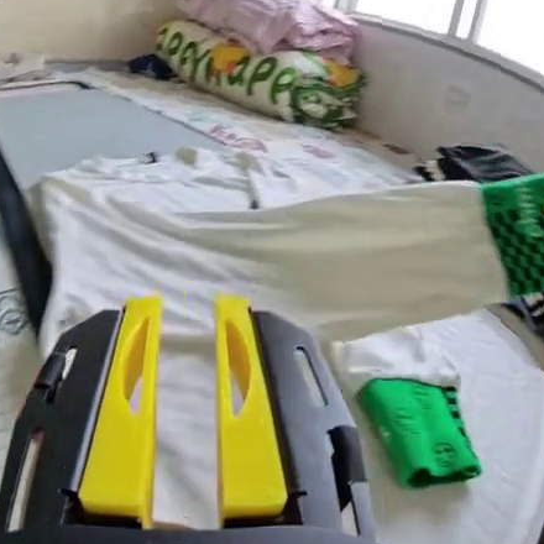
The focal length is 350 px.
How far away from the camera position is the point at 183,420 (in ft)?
1.022

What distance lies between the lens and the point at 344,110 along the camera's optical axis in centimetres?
208.5

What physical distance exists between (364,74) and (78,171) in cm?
211.4

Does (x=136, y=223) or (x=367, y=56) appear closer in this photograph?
(x=136, y=223)

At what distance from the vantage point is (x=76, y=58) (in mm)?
1980

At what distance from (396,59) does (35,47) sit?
2377mm

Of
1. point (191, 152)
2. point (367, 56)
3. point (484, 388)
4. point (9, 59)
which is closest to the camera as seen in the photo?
point (484, 388)

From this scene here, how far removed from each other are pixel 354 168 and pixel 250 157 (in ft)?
2.026

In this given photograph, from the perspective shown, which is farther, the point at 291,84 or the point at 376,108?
the point at 376,108

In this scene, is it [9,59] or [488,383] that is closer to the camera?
[488,383]

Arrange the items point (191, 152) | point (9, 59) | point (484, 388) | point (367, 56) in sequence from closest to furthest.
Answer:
point (484, 388)
point (191, 152)
point (9, 59)
point (367, 56)

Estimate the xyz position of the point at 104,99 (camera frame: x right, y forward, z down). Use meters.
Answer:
(-0.683, 1.284, -0.763)

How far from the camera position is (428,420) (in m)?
0.364

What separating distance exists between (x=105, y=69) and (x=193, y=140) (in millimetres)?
1728

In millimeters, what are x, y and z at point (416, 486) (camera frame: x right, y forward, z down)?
(166, 323, 221)

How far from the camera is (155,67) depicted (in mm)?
2123

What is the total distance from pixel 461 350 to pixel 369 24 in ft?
7.653

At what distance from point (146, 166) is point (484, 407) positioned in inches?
31.27

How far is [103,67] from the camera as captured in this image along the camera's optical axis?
2086mm

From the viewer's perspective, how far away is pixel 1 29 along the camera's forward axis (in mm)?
1489

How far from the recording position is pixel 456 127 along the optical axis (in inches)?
73.53

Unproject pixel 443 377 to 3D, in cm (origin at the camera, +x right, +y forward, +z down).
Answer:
(22.9, 42.6, 13.1)

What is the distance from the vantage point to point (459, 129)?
186.0 centimetres
